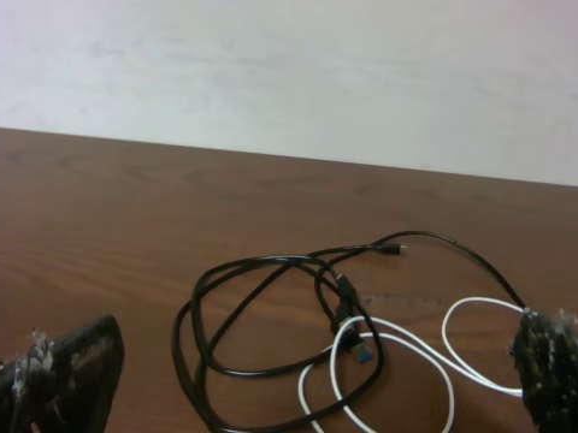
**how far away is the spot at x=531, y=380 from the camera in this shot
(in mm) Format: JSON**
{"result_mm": 83}

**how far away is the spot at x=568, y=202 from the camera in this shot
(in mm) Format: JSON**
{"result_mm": 506}

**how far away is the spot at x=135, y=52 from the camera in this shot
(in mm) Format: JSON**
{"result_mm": 593}

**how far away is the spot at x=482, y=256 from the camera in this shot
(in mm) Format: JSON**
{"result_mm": 403}

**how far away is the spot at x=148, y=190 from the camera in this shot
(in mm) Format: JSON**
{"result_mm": 524}

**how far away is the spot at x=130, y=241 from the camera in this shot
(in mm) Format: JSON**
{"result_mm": 428}

